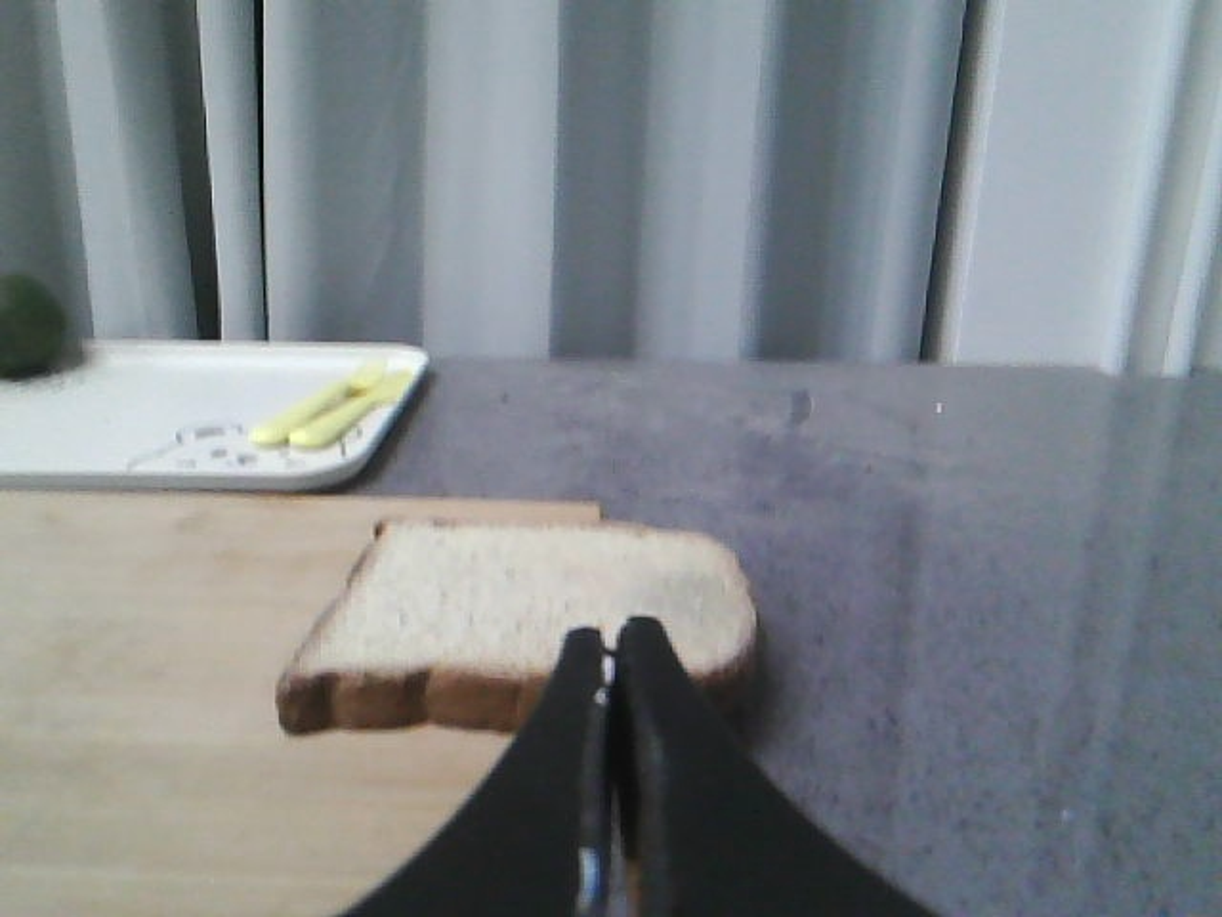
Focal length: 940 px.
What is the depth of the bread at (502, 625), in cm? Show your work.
Real size ~ 13.6 cm
Edge pixels: (313, 627), (754, 623)
Apparent size = sqrt((754 - 313)**2 + (627 - 623)**2) = 441 px
Depth = focal length * real size / apparent size = 940 * 13.6 / 441 = 29.0 cm
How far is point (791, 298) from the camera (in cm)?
74.7
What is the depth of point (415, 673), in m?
0.269
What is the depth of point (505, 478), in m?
0.500
